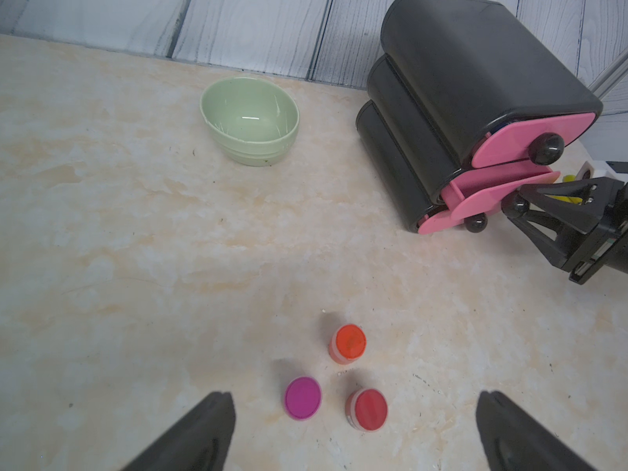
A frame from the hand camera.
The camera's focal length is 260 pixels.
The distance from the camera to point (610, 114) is 21 inches.
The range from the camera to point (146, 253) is 11 inches.
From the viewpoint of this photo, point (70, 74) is 15 inches away.
